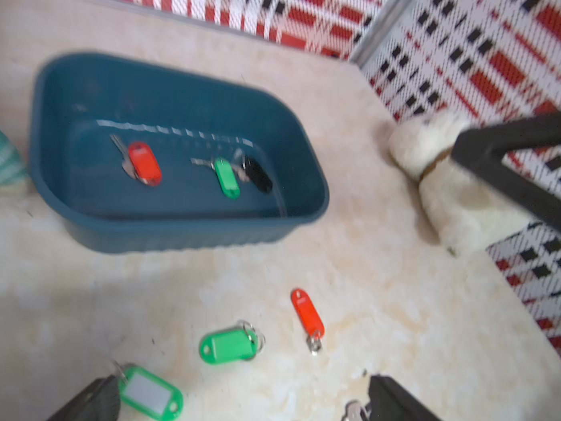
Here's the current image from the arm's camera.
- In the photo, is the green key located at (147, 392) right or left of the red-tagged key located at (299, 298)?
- left
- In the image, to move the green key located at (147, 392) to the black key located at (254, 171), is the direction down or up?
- up
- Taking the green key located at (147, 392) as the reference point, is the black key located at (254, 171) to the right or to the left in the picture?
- right
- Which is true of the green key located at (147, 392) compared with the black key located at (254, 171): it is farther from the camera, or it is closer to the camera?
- closer
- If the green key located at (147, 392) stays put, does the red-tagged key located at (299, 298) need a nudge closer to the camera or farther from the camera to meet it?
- closer
